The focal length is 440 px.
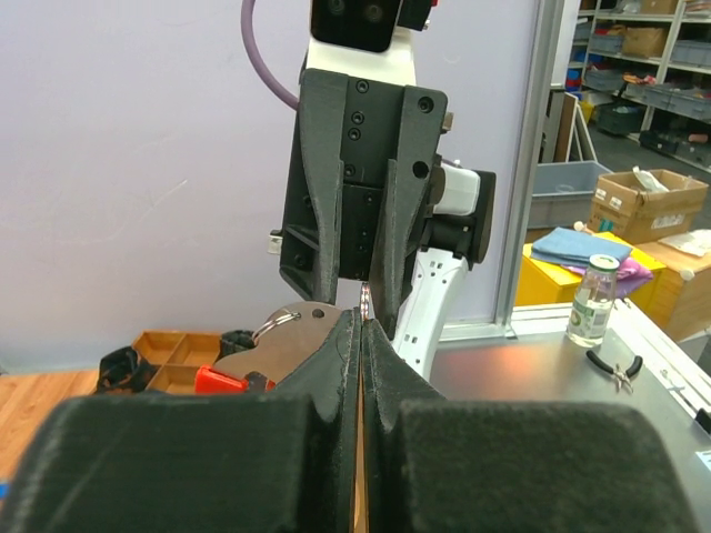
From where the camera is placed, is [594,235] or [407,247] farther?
[594,235]

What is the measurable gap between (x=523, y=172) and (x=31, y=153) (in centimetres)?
78.0

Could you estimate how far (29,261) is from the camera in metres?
0.748

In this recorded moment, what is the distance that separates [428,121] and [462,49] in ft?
1.690

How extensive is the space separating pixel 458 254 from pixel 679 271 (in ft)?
3.776

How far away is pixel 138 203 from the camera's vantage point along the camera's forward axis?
2.337 ft

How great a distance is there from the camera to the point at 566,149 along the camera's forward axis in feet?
11.636

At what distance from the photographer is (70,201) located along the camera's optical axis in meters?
0.701

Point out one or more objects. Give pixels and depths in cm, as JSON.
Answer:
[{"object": "silvery plate", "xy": [283, 339], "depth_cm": 15.5}]

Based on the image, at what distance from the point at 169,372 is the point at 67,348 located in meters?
0.272

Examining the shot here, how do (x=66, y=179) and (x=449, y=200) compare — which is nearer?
(x=449, y=200)

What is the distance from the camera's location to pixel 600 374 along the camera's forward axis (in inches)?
29.32

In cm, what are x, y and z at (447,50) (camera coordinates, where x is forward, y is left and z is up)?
(63.2, -12.4, 32.3)

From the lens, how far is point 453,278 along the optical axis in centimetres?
55.8

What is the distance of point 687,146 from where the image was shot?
14.063ft

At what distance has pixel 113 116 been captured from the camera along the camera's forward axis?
2.105 ft

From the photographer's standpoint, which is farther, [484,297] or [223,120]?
[484,297]

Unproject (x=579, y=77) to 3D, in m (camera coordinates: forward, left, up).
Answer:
(6.040, -3.052, 2.720)
